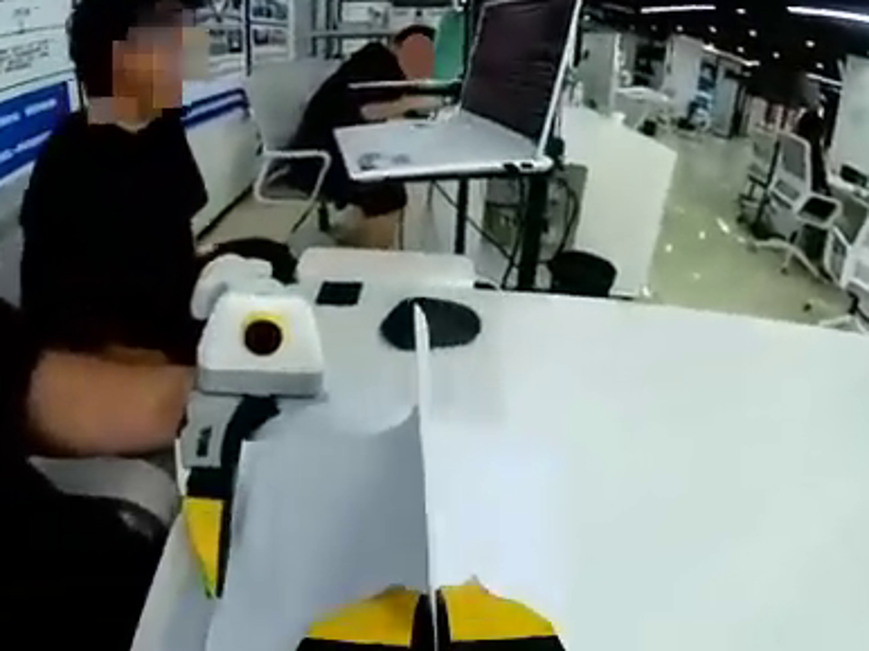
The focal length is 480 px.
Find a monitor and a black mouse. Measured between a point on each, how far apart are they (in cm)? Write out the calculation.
Monitor: at (527, 32), depth ≈ 54.3 cm
Black mouse: at (453, 323), depth ≈ 48.7 cm
Offset across the image ≈ 45.6 cm
Depth offset = 54.3 − 48.7 = 5.6 cm
Straight-line distance = √(offset across the image² + depth offset²) = √(45.6² + 5.6²) = 45.9 cm
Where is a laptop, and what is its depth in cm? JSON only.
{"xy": [498, 131], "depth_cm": 65.3}
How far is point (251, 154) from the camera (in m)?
2.964
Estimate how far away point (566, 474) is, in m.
0.354
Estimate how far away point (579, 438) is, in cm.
38.5
